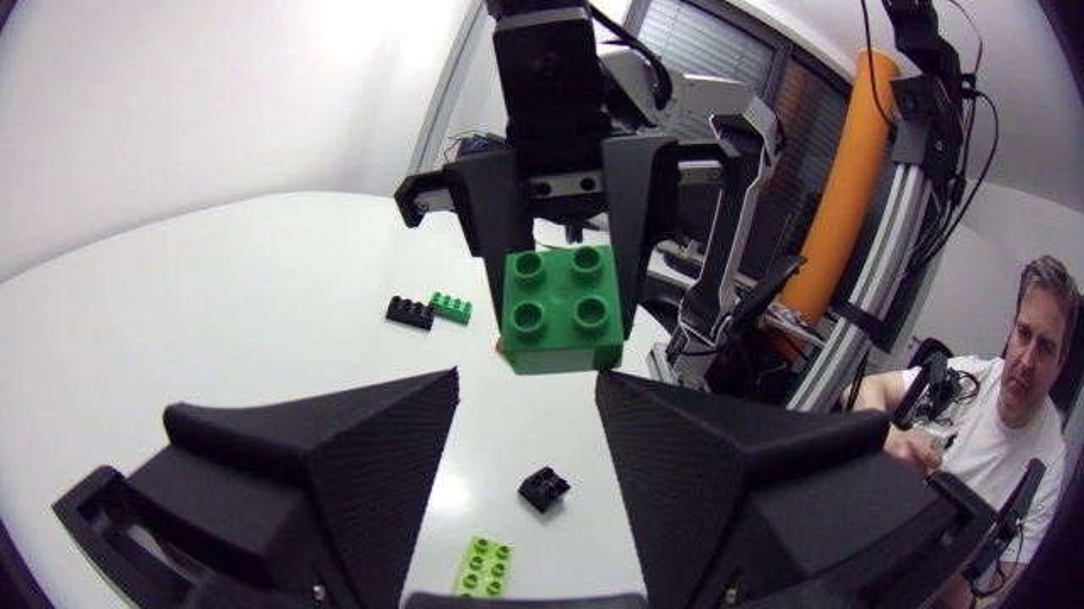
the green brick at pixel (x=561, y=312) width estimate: 3.0cm.
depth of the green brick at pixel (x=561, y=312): 9.9cm.
